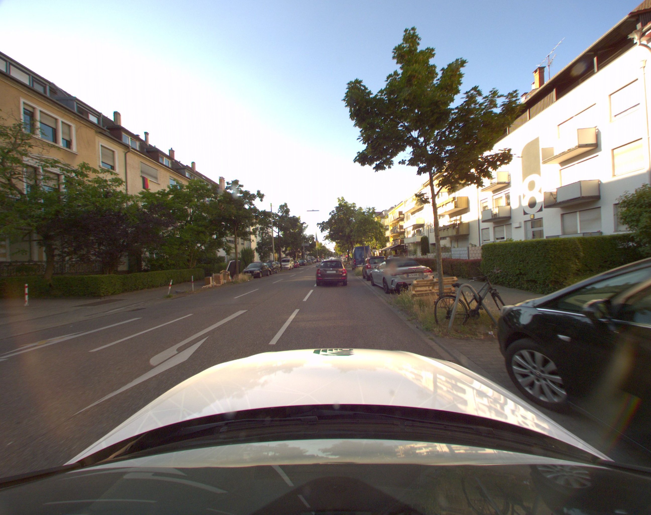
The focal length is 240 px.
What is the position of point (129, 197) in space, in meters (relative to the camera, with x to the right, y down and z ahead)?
(-10.99, -3.18, 13.35)

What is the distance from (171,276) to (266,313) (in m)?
13.4

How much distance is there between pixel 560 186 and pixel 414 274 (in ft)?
44.9

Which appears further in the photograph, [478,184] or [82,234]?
[82,234]

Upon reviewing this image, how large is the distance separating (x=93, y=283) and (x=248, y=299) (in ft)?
27.3

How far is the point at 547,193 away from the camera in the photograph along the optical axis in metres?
15.3

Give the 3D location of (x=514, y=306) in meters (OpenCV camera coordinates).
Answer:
(2.13, 0.57, 2.82)

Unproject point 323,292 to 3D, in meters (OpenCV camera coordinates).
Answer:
(-0.31, 1.61, 11.03)

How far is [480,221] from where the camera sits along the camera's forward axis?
23.8 m

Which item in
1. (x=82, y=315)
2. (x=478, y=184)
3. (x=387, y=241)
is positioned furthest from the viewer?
(x=387, y=241)

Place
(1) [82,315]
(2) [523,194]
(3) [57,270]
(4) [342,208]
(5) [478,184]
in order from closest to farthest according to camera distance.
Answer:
(5) [478,184] → (1) [82,315] → (3) [57,270] → (2) [523,194] → (4) [342,208]

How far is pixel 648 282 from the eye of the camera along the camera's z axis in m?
1.59

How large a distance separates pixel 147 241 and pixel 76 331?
29.5 feet

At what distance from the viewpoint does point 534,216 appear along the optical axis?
56.8 ft

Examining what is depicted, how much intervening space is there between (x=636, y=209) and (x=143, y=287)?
23.1m

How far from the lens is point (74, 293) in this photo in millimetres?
11831

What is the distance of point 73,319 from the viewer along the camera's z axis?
8.02 m

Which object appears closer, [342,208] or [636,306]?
[636,306]

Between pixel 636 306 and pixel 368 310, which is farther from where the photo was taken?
pixel 368 310

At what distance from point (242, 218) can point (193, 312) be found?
11722mm

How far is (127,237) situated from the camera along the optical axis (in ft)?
40.4

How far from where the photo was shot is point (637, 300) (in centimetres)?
171

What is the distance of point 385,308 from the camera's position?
7316 mm
